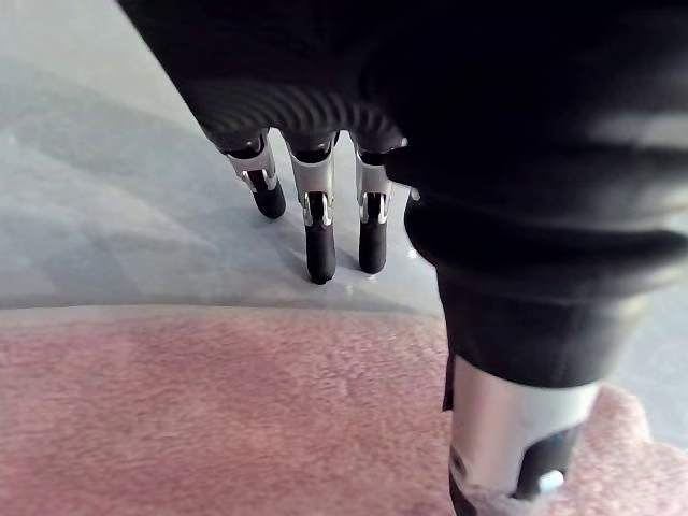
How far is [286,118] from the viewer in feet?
0.25

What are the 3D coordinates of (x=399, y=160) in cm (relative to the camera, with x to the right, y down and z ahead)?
(0.8, -2.0, 5.9)

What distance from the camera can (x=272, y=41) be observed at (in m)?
0.06

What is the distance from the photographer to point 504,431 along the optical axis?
0.07 meters

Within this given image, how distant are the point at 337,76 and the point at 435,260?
3.9cm

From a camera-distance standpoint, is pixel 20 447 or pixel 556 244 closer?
pixel 556 244

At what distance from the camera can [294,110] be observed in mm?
74

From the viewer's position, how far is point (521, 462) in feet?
0.20

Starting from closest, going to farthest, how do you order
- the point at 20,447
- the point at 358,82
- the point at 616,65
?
the point at 616,65 → the point at 358,82 → the point at 20,447

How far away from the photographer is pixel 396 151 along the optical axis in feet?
0.20

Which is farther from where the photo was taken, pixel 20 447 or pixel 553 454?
pixel 20 447

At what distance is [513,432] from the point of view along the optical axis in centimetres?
6.5

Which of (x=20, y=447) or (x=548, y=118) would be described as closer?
(x=548, y=118)

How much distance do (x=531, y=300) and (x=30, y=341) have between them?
18.4cm

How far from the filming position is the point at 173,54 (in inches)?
2.46

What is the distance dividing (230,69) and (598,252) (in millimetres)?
75

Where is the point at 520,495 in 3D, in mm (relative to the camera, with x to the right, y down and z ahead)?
(34, 46, 66)

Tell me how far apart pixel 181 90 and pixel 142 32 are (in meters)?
0.01

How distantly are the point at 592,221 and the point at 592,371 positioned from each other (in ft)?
0.08

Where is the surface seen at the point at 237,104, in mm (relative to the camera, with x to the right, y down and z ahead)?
(-27, -38, 75)

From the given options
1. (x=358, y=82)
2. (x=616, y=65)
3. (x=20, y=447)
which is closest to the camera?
(x=616, y=65)

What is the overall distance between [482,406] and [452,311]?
20mm

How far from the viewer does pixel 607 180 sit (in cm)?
4.2
